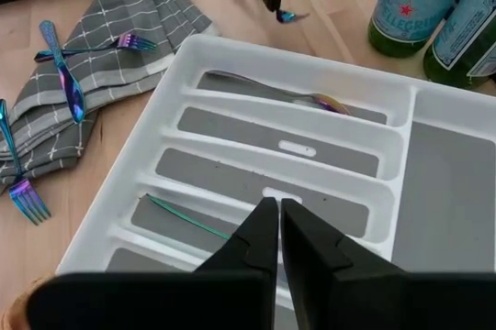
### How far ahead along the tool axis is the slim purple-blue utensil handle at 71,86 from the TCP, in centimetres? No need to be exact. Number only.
28

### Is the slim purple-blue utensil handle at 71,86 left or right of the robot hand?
left

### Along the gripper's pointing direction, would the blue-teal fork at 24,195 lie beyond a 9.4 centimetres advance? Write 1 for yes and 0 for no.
1

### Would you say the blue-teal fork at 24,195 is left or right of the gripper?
left

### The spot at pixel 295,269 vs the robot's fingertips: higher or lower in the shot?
lower

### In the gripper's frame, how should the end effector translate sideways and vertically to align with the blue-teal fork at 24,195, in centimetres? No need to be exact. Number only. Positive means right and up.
-27, -9

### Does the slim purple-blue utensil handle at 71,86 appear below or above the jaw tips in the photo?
above

